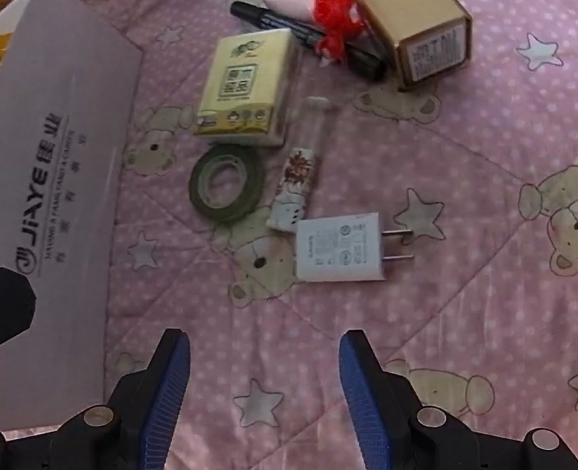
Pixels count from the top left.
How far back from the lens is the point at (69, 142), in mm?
232 mm
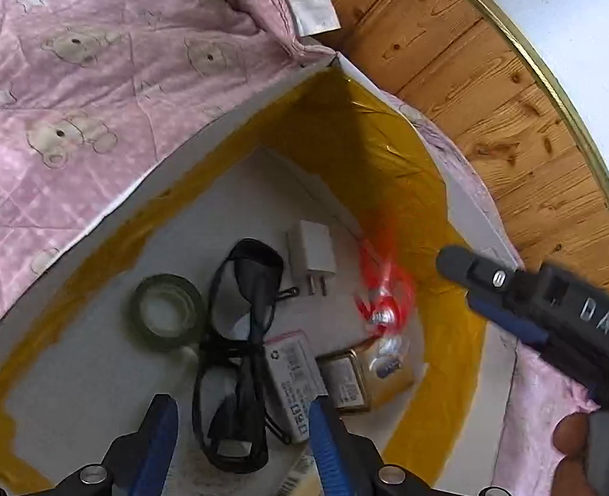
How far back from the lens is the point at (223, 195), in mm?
262 mm
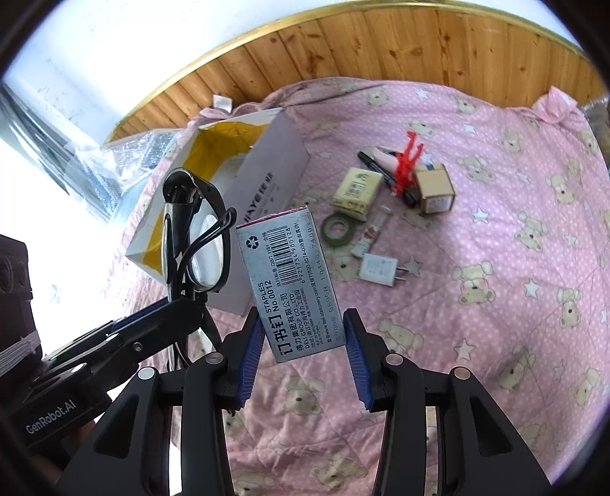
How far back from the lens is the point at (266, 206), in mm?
331 mm
